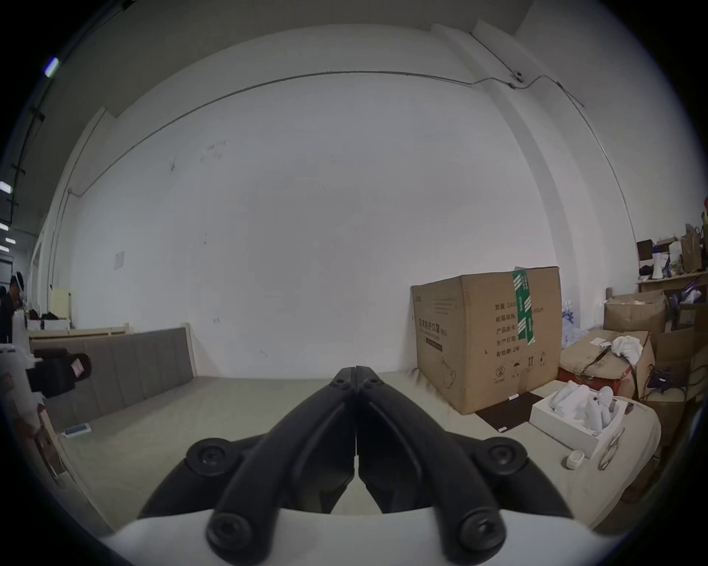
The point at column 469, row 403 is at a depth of 57.8 cm.
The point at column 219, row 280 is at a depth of 120.7 cm.
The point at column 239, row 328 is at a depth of 118.4 cm.
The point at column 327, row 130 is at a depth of 132.5 cm.
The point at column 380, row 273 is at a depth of 123.3 cm.
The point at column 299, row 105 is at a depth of 135.6 cm.
